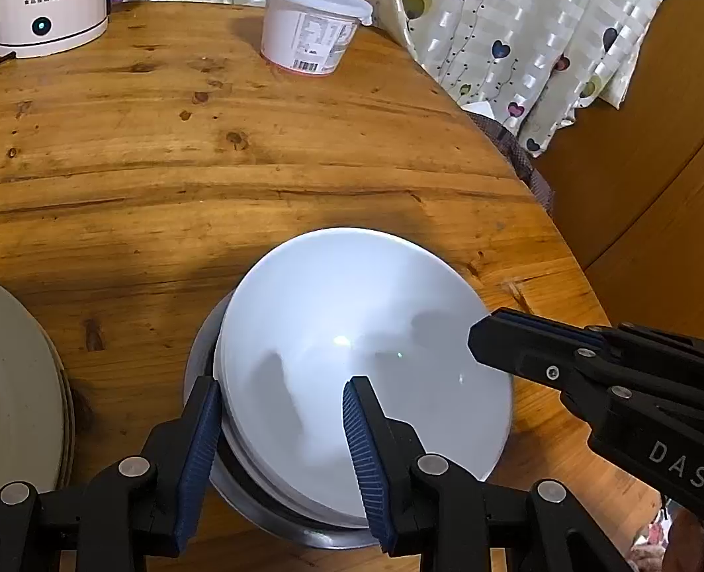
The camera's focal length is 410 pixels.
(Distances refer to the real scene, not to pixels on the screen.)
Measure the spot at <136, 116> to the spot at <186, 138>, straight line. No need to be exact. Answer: Somewhere around 5 centimeters.
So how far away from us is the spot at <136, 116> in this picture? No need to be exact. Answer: The depth is 27 centimeters.
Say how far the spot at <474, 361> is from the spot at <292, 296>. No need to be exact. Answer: I'd say 8 centimeters.
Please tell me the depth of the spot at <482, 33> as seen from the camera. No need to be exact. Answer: Its depth is about 74 centimeters.
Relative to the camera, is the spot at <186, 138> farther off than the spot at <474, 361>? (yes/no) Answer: Yes
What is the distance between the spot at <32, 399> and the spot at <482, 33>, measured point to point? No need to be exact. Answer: Roughly 96 centimeters.
